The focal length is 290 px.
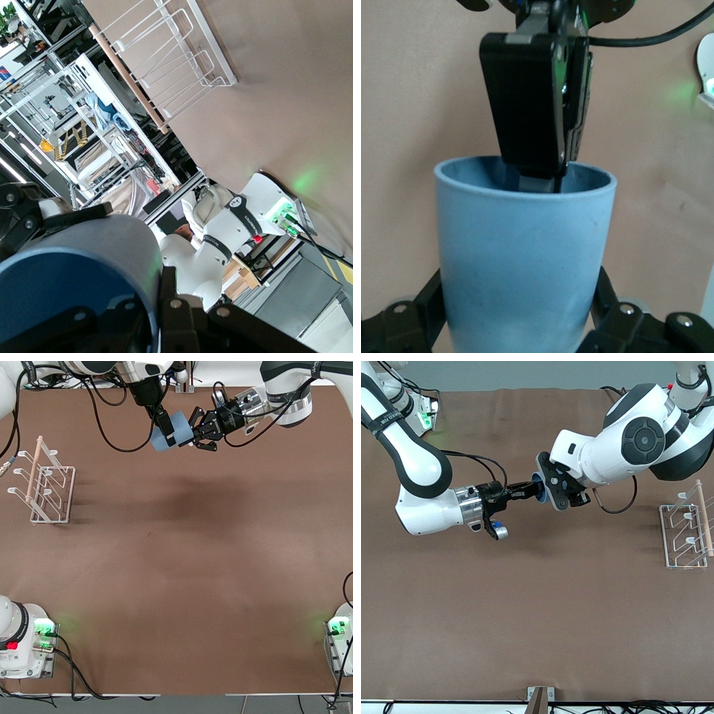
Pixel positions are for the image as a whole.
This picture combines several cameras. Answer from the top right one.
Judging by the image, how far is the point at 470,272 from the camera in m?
0.105

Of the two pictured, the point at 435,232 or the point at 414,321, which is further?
the point at 435,232

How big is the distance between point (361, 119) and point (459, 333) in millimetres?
389

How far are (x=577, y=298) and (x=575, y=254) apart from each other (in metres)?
0.022

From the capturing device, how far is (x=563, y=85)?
0.142m

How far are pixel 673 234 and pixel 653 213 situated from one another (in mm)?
81

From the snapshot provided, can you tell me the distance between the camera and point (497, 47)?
12.5 cm

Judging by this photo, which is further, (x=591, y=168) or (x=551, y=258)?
(x=591, y=168)

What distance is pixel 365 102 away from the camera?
40.7 centimetres

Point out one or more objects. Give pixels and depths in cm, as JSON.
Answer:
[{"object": "cup", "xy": [522, 257], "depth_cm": 9.9}]

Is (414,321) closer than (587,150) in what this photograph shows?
Yes

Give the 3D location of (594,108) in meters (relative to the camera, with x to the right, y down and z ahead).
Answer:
(0.113, -0.135, 0.566)

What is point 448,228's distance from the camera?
0.350 feet

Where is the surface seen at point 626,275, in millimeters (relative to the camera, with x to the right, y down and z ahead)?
(187, 210, 595)

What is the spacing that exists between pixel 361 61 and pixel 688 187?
693 mm

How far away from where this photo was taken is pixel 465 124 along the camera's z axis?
1.521 ft

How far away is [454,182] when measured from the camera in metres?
0.100

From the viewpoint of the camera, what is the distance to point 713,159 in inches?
27.95
